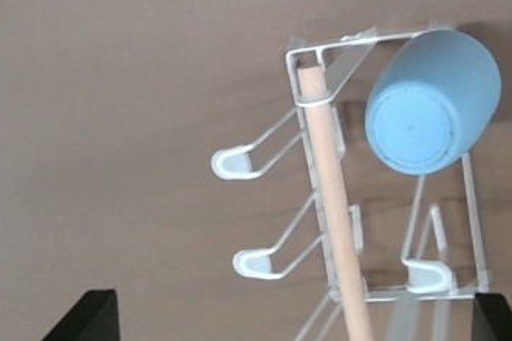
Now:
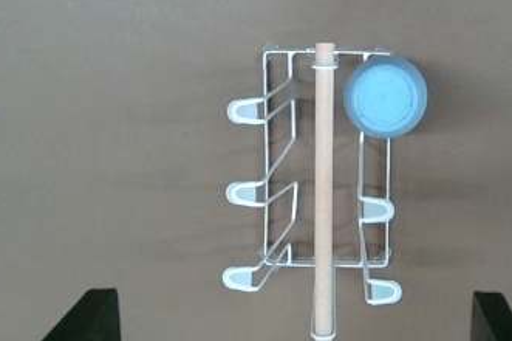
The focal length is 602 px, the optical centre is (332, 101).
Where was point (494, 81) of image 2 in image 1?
out of view
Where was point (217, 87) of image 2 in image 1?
[246, 99]
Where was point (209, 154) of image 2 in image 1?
[251, 178]
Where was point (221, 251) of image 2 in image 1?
[286, 284]
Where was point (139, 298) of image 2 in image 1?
[211, 335]
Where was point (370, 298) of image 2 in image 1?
out of view
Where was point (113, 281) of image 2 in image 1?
[181, 319]
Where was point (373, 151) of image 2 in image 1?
hidden
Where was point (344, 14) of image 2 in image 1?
out of view
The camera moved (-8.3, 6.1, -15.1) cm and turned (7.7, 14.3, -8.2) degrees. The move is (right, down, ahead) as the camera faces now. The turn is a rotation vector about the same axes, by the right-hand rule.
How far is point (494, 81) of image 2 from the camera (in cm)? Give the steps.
Match in image 1: out of view, so can't triangulate
Depth ~ 61.8 cm
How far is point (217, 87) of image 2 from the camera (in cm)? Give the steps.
Match in image 1: (246, 99)
Lens distortion: small
Corrected for the turn = (246, 99) rotated by (-7.7, -14.3, 8.2) degrees = (78, 159)
Disparity in x = 78 - 217 = -139 px
Pixels from centre = 78 - 332 = -254 px
Depth = (focal length * move right - pixels from centre * move ahead) / disparity = (602 * (-8.3) - (-254) * (-15.1)) / (-139) = (-4996.6 - 3835.4) / (-139) = -8832 / (-139) = 63.5 cm
